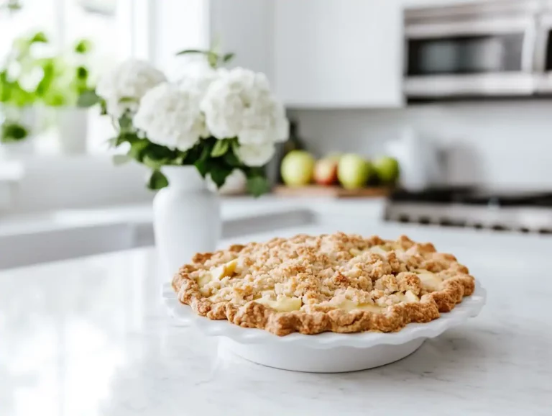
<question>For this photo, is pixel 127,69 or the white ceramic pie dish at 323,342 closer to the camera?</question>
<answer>Pretty sure it's the white ceramic pie dish at 323,342.</answer>
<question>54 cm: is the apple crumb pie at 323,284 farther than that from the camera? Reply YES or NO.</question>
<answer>YES</answer>
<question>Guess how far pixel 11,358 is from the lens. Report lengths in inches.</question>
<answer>About 35.8 in from the camera.</answer>
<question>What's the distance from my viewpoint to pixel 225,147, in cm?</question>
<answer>The camera is 117.9 cm from pixel 225,147.</answer>
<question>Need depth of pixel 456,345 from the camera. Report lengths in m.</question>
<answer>The camera is 0.936 m from pixel 456,345.</answer>
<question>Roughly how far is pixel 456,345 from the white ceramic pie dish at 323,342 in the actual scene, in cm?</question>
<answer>They're about 17.7 cm apart.</answer>
